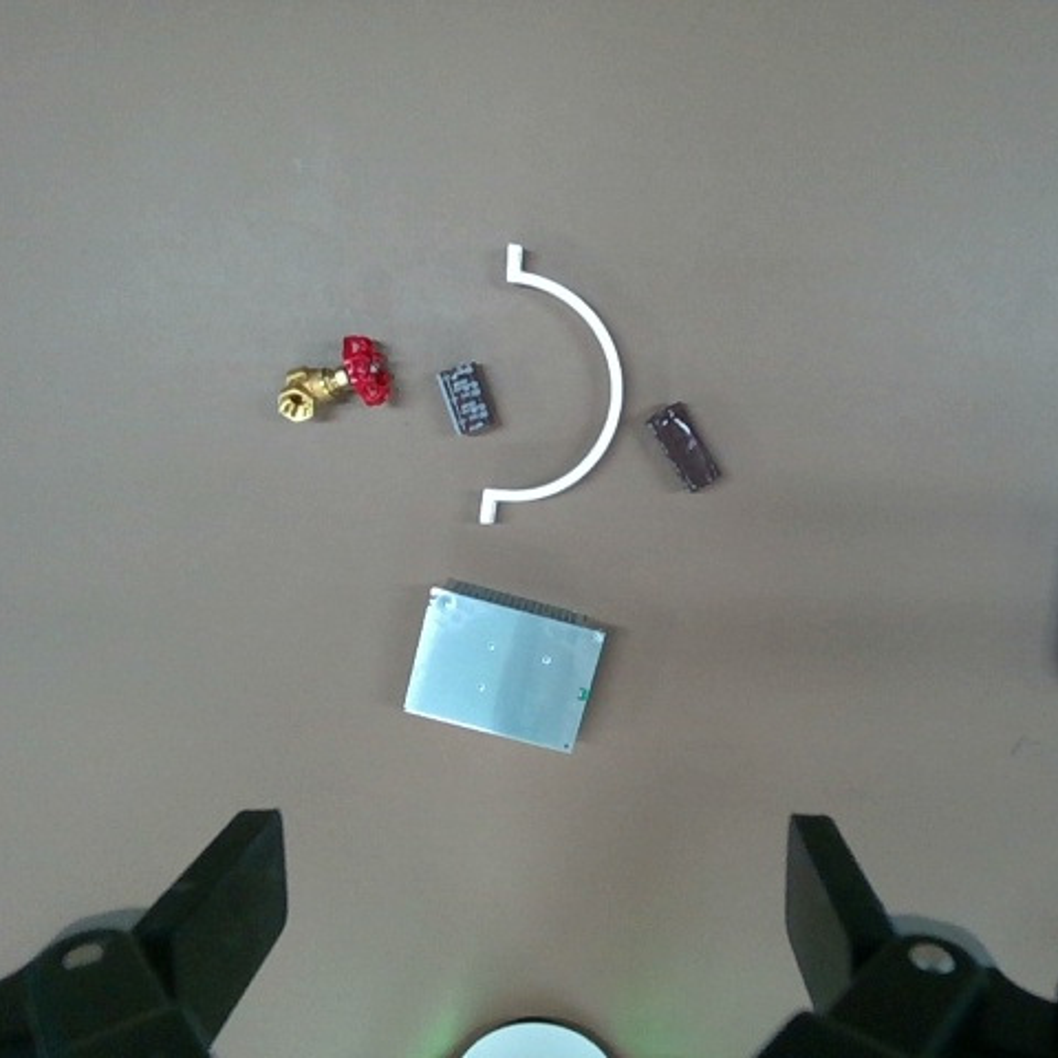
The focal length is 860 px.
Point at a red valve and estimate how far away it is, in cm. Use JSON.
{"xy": [364, 362], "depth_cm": 58.7}
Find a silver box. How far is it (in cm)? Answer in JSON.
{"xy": [505, 662], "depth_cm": 62.9}
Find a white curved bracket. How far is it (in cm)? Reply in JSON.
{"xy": [516, 274], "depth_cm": 59.7}
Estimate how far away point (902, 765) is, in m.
0.683
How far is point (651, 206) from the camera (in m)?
0.606
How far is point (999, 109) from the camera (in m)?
0.592
